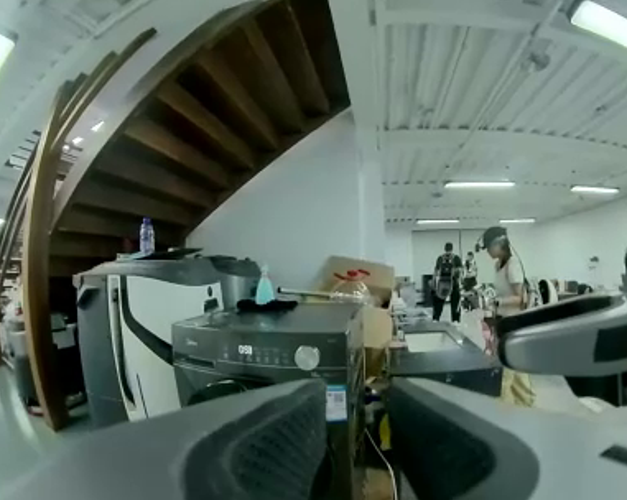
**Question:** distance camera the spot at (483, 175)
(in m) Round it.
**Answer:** 3.59 m

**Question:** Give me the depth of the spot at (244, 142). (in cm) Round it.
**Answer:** 200 cm

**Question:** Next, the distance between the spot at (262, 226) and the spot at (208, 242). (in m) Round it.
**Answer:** 0.57 m

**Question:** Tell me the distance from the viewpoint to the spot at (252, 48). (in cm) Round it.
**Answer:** 119 cm

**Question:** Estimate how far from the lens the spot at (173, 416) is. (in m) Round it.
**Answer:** 0.07 m

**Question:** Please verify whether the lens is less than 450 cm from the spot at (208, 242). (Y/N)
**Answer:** Y

